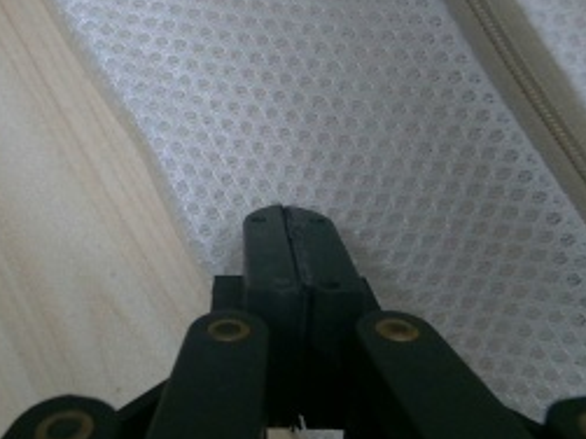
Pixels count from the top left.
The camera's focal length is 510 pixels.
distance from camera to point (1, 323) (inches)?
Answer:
4.4 inches
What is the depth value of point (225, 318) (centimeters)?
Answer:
6.5 centimeters
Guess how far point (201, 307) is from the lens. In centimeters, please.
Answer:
11.3 centimeters
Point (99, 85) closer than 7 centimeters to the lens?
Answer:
nope
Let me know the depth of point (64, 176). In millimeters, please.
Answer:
114 millimeters
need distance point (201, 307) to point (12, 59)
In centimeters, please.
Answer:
7.4 centimeters
